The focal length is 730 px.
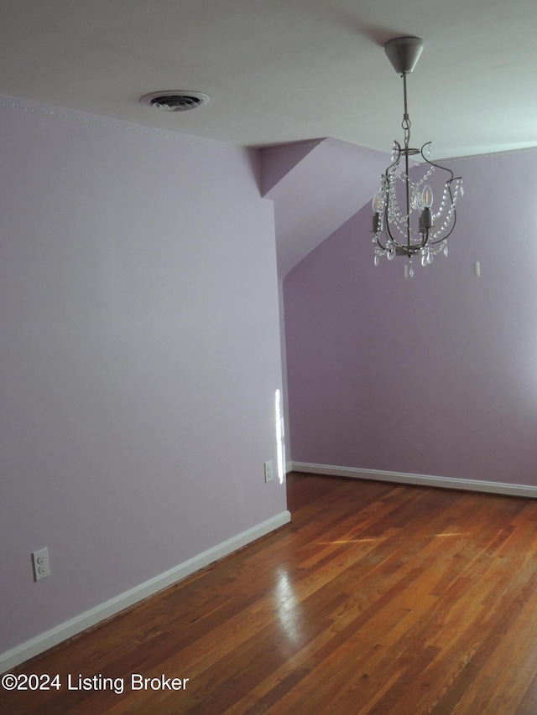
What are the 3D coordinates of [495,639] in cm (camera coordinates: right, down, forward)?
(92, 114, 294)

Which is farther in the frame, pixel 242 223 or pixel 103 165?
pixel 242 223

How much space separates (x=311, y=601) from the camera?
3.37m

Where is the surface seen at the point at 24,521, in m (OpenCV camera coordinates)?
(-0.98, 0.66, 2.92)

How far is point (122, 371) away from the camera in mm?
3363

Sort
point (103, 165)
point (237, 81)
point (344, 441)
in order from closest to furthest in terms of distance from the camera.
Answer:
point (237, 81) < point (103, 165) < point (344, 441)

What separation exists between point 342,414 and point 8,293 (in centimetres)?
314

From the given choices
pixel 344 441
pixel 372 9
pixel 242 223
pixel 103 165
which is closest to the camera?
pixel 372 9

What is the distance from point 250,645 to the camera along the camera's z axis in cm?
298

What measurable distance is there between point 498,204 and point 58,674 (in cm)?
373

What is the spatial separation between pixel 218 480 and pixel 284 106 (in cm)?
196

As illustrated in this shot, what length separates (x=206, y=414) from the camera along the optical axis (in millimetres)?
3865

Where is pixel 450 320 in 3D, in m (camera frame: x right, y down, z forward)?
(1.24, -0.25, 4.99)

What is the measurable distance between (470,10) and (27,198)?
5.87 feet

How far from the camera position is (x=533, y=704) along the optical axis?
2480 mm

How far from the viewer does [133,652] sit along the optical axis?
2.96m

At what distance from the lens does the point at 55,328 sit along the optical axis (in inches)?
119

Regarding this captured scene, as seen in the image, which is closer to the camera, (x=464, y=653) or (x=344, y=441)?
(x=464, y=653)

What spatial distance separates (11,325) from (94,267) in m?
0.51

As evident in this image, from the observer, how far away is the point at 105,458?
3.28 m

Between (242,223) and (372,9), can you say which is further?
(242,223)

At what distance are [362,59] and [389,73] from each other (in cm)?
21

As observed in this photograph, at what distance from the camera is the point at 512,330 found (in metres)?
4.78
